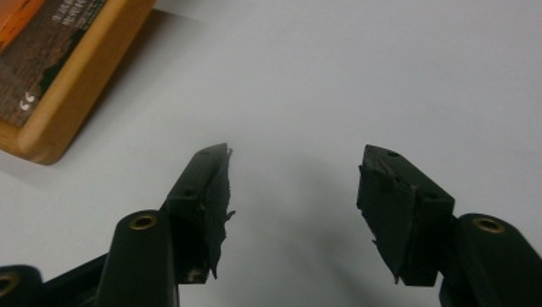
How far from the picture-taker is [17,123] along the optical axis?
16.4cm

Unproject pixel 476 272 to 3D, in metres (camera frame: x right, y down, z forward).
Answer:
(0.037, 0.022, 0.056)

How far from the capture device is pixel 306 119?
184 millimetres

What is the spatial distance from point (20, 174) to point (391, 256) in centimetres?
19.5

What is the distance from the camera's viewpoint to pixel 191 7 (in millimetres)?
251

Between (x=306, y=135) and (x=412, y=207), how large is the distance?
109 millimetres

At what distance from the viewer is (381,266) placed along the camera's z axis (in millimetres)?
138

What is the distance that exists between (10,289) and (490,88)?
23.7 cm

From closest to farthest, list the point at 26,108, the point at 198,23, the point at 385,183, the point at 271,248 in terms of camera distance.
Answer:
the point at 385,183, the point at 271,248, the point at 26,108, the point at 198,23

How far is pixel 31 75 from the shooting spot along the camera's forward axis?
0.572 feet

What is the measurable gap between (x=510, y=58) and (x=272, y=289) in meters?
0.211

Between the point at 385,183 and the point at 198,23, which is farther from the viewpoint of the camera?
the point at 198,23

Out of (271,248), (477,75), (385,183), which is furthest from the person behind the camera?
(477,75)

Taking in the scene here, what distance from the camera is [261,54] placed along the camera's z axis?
216 millimetres

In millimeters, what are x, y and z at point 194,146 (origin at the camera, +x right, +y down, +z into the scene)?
(-44, -4, 176)

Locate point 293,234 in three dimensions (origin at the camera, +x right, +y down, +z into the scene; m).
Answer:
(0.011, 0.039, 0.148)

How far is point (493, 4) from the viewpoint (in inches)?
9.34

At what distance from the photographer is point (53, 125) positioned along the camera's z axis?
0.162 meters

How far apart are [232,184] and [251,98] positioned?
61 mm

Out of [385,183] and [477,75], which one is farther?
[477,75]

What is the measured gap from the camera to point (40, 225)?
6.01 inches

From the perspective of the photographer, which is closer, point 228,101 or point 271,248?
point 271,248

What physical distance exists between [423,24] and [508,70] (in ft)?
0.210
